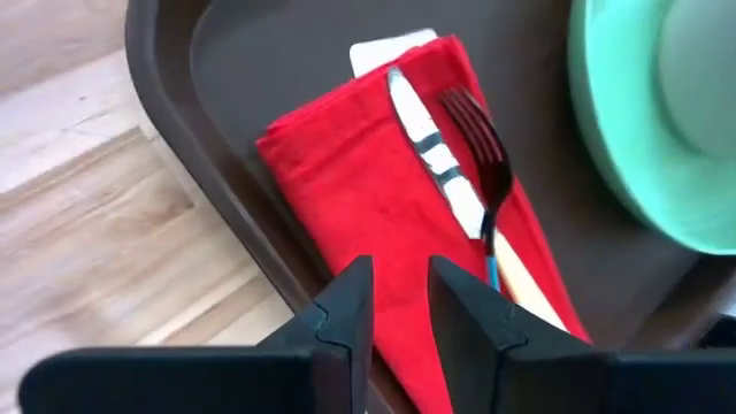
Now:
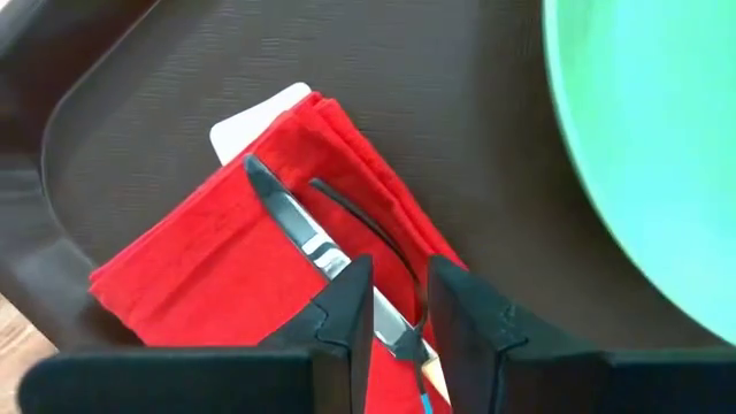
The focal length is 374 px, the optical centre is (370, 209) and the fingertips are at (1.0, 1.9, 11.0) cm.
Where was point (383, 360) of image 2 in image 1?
[458, 237]
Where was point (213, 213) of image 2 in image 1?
[359, 105]
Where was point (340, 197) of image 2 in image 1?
[452, 112]
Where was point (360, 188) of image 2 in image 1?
[467, 105]
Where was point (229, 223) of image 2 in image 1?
[368, 116]
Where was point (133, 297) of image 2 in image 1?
[302, 152]
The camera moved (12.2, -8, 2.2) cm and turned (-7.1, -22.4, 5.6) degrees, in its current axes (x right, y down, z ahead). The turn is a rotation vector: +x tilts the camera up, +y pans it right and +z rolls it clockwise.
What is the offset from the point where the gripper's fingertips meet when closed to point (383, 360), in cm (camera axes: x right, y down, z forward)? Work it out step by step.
In image 1: (458, 237)
Lens distortion: small
With the camera's turn undone = (458, 237) rotated by (7.1, 22.4, -5.6) degrees = (639, 172)
Shift in x = 639 - 383 = 256 px
Pixels from centre = 639 - 370 = 269 px
Depth = (focal length * move right - pixels from centre * move ahead) / shift = (374 * 12.2 - 269 * 2.2) / 256 = (4562.8 - 591.8) / 256 = 3971 / 256 = 15.5 cm
Right of the camera = (x - centre x) * depth / focal length = (383 - 370) * 15.5 / 374 = 0.5 cm
Down from the camera = (y - centre y) * depth / focal length = (360 - 209) * 15.5 / 374 = 6.3 cm
From the fingertips = (right, down, depth) - fingertips = (0.5, 6.3, 15.5) - (1.0, 1.9, 11.0) = (-0.5, 4.4, 4.5) cm
Between the fingers? no
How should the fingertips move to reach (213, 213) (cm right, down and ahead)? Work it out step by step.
In image 1: (359, 105)
Lens distortion: small
With the camera's turn undone = (359, 105) rotated by (7.1, 22.4, -5.6) degrees = (500, 38)
Shift in x = 500 - 213 = 287 px
Pixels from centre = 500 - 370 = 130 px
Depth = (focal length * move right - pixels from centre * move ahead) / shift = (374 * 12.2 - 130 * 2.2) / 287 = (4562.8 - 286) / 287 = 4276.8 / 287 = 14.9 cm
Right of the camera = (x - centre x) * depth / focal length = (213 - 370) * 14.9 / 374 = -6.3 cm
Down from the camera = (y - centre y) * depth / focal length = (213 - 209) * 14.9 / 374 = 0.2 cm
From the fingertips = (right, down, depth) - fingertips = (-6.3, 0.2, 14.9) - (1.0, 1.9, 11.0) = (-7.3, -1.7, 3.9) cm
Between the fingers? no
